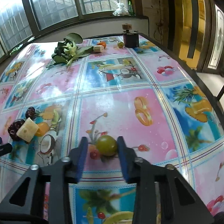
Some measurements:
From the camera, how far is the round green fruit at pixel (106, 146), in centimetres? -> 10.8 cm
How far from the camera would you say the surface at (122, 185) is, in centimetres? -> 9.6 cm
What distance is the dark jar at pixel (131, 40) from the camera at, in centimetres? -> 30.3 cm
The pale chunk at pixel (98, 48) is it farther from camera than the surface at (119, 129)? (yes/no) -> yes
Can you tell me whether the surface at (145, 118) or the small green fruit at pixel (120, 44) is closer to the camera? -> the surface at (145, 118)
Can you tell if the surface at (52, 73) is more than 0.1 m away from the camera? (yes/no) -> yes
